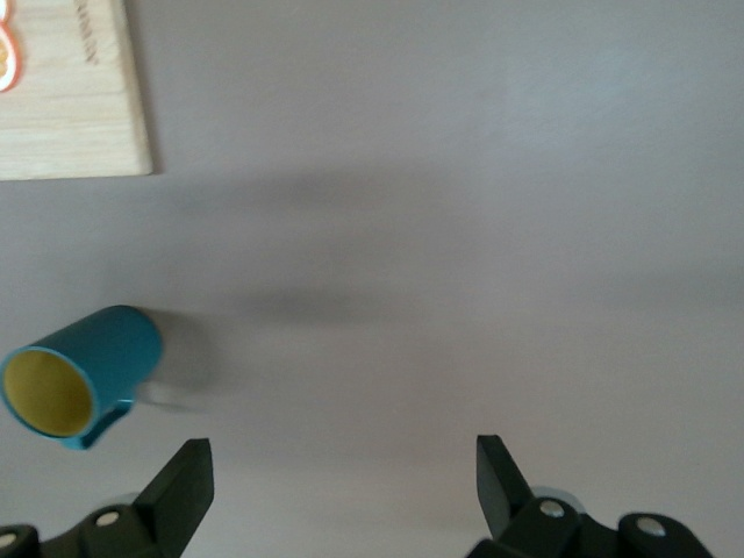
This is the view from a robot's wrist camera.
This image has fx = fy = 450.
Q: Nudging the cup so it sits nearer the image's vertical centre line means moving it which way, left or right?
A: right
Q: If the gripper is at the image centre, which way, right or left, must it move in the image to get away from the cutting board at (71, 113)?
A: right
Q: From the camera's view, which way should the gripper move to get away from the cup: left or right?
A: right
